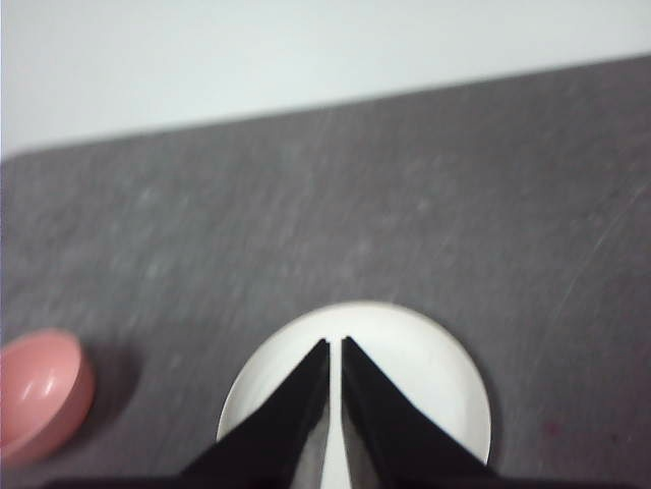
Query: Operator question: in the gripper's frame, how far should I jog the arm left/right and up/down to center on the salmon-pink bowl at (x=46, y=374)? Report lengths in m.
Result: left by 0.265 metres, then down by 0.194 metres
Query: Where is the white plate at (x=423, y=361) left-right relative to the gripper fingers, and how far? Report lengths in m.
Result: right by 0.072 metres
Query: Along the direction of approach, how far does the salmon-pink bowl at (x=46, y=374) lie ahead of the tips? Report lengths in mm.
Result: 248 millimetres
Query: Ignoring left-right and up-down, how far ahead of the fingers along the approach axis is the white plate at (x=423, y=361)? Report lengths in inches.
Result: 8.1 inches
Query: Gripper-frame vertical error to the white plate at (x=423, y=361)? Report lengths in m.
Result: down by 0.151 metres
